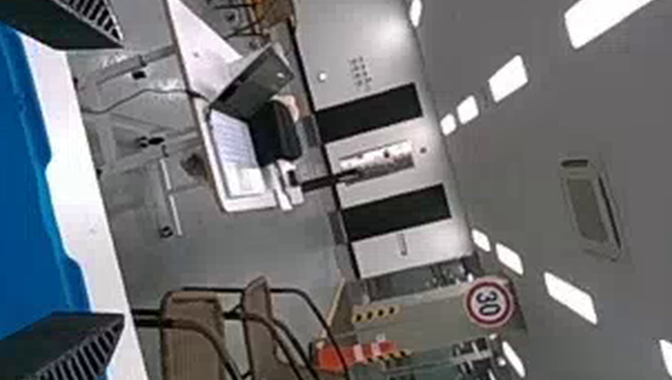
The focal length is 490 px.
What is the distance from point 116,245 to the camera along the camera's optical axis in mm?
1942

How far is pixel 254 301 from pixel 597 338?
423.6cm

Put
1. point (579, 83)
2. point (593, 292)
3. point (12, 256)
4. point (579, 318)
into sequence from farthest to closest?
point (579, 318)
point (593, 292)
point (579, 83)
point (12, 256)

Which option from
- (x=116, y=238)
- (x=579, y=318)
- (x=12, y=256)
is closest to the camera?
(x=12, y=256)

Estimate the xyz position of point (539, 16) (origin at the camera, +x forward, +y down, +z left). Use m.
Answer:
(4.110, -1.451, -1.686)

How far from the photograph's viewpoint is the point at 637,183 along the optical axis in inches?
134.04

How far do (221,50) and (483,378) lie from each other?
1004.0cm

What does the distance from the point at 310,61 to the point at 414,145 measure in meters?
2.327

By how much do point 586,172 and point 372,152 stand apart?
4.793 m

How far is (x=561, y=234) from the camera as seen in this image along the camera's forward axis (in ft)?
16.643

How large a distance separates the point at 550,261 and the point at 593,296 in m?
0.897

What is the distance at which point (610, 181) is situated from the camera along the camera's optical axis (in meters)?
3.757

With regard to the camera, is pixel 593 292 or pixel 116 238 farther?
pixel 593 292

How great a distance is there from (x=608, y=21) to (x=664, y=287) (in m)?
1.834

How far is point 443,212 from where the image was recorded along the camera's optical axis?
8828mm

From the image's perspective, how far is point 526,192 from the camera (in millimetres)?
5798

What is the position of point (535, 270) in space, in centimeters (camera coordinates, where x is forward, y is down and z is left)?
(628.4, 100.2, -248.1)

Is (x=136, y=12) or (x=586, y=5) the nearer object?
(x=136, y=12)

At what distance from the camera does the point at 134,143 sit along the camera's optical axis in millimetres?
2334

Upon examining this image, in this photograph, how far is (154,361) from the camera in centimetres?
198.9

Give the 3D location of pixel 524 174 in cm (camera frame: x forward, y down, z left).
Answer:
(568.9, -18.3, -213.2)

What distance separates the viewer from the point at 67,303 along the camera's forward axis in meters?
0.366

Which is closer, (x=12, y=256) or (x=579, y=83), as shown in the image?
(x=12, y=256)
